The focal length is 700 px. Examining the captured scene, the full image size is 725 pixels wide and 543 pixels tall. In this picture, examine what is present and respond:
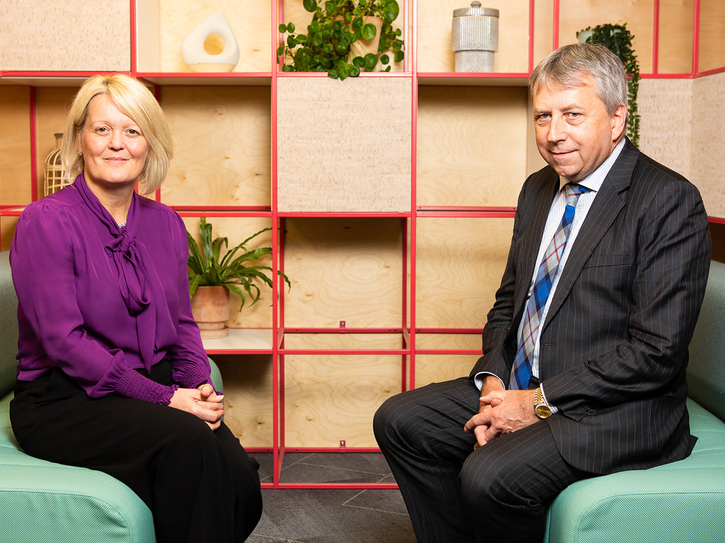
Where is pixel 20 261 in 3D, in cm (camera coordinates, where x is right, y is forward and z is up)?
(-79, 160, 2)

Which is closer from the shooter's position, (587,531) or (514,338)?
(587,531)

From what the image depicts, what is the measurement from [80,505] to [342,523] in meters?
1.14

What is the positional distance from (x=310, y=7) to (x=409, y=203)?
86 cm

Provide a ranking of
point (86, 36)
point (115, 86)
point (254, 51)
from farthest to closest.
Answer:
point (254, 51) → point (86, 36) → point (115, 86)

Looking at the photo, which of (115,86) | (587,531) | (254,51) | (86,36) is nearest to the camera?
(587,531)

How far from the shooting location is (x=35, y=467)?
5.02 ft

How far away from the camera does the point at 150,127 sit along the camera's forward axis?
1821 millimetres

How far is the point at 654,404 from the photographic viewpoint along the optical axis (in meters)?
1.59

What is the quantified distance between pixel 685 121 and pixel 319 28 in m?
1.41

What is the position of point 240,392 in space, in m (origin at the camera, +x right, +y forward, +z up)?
(-0.55, 3.12, -0.54)

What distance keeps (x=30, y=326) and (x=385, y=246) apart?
1680 millimetres

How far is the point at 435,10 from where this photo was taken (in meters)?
2.92

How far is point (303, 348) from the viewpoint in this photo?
2.97 metres

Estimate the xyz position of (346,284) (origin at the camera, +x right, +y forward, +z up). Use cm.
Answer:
(-7, 308, -6)

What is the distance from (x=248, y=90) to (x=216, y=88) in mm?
140

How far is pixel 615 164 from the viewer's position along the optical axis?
1734mm

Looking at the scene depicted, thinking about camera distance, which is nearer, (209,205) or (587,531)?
(587,531)

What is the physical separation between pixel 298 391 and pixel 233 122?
1.22 metres

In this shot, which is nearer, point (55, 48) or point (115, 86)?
point (115, 86)

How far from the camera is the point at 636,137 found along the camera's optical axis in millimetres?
2555

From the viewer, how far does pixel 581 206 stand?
5.84ft

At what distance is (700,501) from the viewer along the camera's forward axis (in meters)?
1.43
